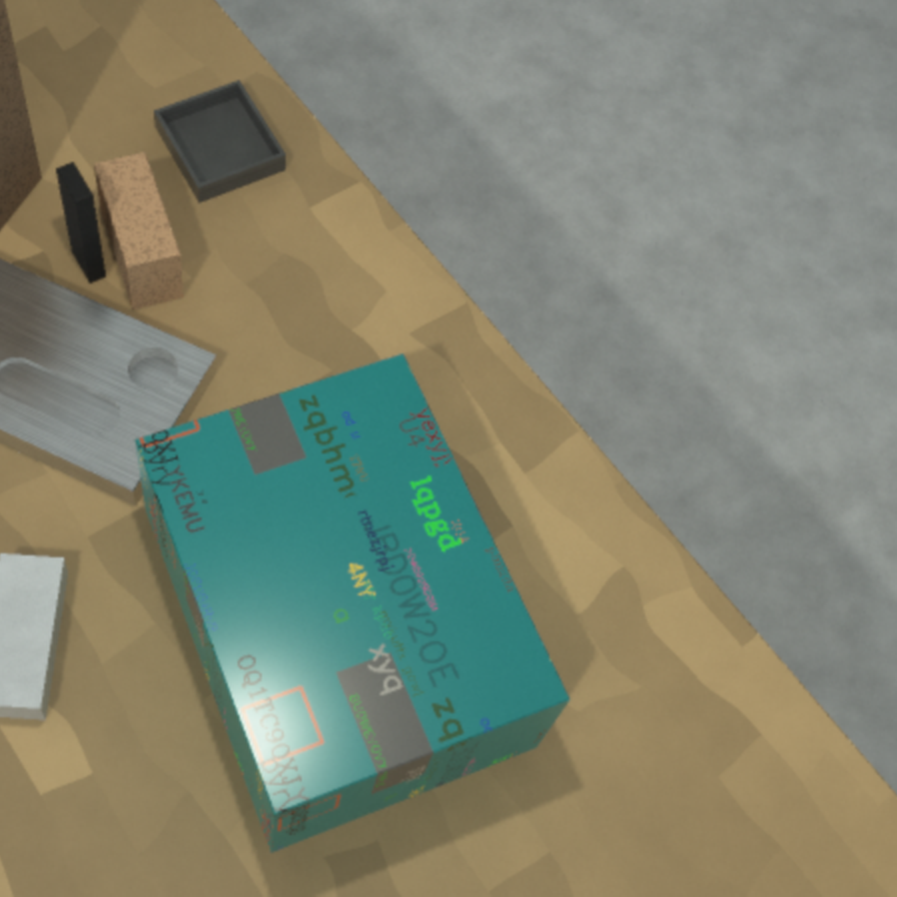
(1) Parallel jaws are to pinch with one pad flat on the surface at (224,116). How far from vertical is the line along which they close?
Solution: Approximately 0°.
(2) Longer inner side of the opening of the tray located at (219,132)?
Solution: Approximately 62 mm.
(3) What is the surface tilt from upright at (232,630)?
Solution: Approximately 90°.
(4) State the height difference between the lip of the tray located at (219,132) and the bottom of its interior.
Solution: Approximately 13 mm.
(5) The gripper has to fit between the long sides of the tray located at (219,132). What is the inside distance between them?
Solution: Approximately 55 mm.
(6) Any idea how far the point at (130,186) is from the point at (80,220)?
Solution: Approximately 48 mm.
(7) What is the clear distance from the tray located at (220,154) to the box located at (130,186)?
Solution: Approximately 26 mm.
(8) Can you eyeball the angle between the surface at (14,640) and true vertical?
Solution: Approximately 90°.
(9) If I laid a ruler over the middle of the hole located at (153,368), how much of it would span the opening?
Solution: Approximately 28 mm.
